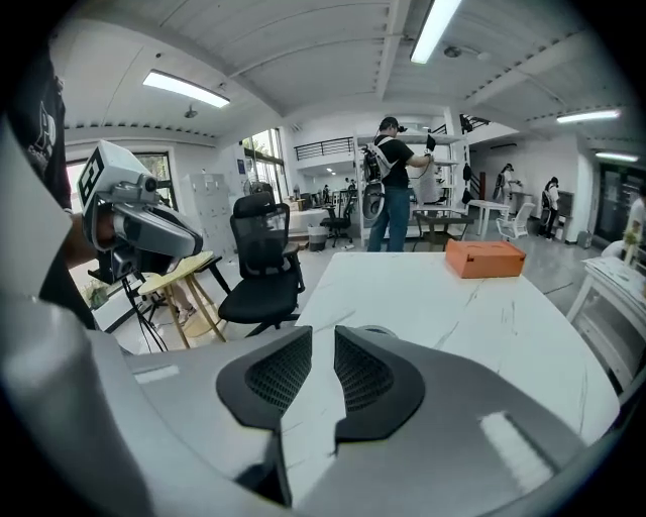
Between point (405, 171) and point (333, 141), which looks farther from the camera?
point (333, 141)

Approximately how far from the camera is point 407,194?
1.483 m

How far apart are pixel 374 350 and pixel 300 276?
951mm

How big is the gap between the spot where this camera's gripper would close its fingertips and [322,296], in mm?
303

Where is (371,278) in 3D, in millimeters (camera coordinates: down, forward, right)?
(80, 453, 149)

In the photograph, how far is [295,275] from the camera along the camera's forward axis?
1160 millimetres

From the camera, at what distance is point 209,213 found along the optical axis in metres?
2.632

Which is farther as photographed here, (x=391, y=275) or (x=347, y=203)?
(x=347, y=203)

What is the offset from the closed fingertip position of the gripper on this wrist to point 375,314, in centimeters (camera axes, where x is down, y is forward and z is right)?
(8.7, 21.1, 12.4)

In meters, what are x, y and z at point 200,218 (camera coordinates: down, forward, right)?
(-0.640, 2.428, -2.358)

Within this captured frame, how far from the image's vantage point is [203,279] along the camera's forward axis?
2243 millimetres

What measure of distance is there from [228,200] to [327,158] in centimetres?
306.1

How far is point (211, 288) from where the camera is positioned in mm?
1957

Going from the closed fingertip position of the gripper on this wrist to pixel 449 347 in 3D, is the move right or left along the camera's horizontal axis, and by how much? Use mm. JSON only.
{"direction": "right", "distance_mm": 234}

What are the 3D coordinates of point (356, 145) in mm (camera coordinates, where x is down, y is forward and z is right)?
(-1688, 2116, 529)

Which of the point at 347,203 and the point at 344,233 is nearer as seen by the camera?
the point at 347,203

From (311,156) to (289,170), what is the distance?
0.830 metres

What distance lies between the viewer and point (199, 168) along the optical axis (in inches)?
100.17

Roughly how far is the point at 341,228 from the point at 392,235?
1.396 metres

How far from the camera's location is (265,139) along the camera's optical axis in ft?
14.550

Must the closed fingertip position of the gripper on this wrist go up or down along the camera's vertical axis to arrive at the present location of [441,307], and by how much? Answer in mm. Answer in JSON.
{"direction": "down", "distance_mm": 77}

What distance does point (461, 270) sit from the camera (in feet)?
1.192

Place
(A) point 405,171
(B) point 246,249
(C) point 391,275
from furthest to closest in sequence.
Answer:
(A) point 405,171 → (B) point 246,249 → (C) point 391,275

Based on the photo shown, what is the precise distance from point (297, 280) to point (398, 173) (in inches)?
58.03

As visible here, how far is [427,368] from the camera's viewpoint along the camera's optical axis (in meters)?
0.050

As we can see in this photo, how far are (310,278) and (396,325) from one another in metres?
1.716

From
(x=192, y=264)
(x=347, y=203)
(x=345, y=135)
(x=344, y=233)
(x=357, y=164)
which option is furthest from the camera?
(x=345, y=135)
